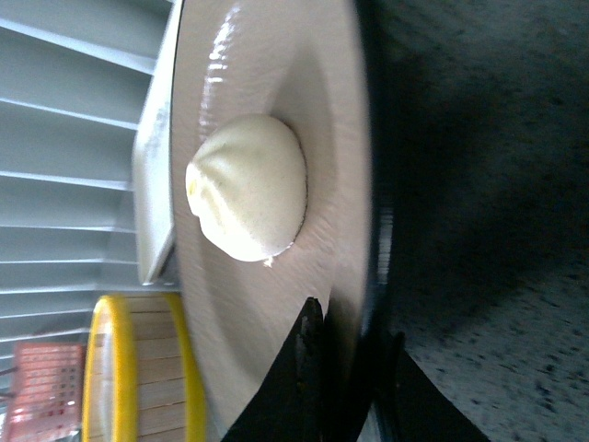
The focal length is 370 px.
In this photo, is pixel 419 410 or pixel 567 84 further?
pixel 567 84

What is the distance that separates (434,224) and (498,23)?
6.9 cm

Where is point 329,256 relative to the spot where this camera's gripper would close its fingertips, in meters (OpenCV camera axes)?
(0.004, -0.012, 0.025)

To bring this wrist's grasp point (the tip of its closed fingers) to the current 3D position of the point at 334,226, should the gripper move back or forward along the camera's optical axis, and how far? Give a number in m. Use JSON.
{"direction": "forward", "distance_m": 0.022}

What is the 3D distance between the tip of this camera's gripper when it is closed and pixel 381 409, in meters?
0.037

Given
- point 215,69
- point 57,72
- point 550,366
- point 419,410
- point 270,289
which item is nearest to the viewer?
point 419,410

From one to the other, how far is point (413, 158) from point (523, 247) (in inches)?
2.04

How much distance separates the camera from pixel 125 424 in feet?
0.788

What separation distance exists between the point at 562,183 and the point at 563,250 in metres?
0.018

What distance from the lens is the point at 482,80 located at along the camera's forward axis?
12.1 centimetres

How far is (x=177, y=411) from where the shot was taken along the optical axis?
10.21 inches

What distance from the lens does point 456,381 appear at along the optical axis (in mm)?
120

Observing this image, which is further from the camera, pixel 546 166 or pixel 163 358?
pixel 163 358

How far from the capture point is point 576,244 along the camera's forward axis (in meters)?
0.095

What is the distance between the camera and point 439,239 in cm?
12.9

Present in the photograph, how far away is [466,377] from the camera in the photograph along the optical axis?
4.61 inches

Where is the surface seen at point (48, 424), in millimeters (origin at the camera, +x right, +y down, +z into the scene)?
(-639, 518, 942)

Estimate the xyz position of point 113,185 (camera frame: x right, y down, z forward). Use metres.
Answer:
(-0.351, -0.077, 0.706)

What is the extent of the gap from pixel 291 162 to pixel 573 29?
9.1 cm

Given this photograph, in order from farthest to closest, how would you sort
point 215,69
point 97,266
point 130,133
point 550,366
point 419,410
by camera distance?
point 97,266
point 130,133
point 215,69
point 550,366
point 419,410

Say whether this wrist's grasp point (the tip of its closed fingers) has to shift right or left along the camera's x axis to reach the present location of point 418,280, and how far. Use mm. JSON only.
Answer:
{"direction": "right", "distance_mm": 38}

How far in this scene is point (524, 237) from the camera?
106mm

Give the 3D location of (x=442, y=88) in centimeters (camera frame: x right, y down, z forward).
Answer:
(5.4, -5.0, 13.3)

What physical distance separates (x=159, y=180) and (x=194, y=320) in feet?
0.989

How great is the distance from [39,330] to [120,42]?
994mm

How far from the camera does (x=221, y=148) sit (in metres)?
0.133

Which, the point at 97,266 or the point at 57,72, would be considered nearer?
the point at 57,72
